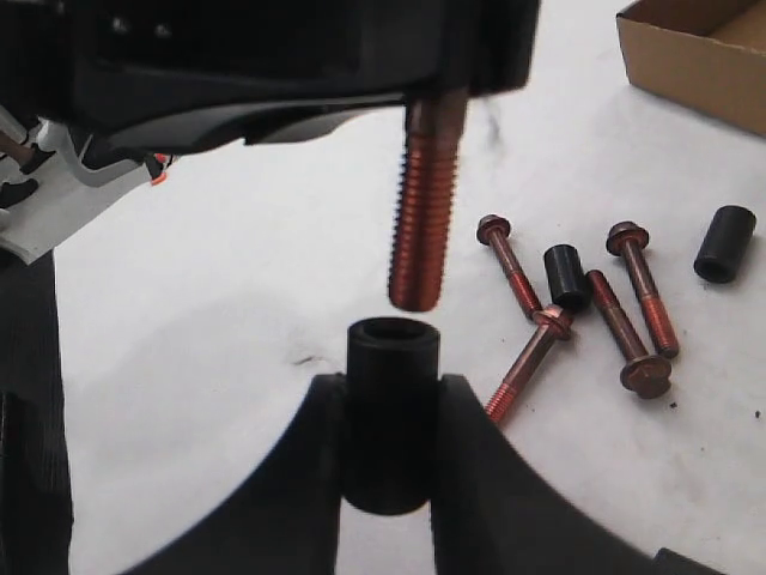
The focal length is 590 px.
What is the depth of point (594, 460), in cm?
23.9
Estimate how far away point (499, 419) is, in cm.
26.5
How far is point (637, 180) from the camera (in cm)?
33.1
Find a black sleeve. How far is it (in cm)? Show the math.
Pixel: (393, 358)
Opposite edges: (386, 515), (394, 318)
Apparent span = √((394 − 386)² + (515 − 318)²) = 197 px
Actual span ≈ 3.8 cm
Distance = focal length × actual span ÷ apparent span = 590 × 3.8 ÷ 197 = 11.4 cm
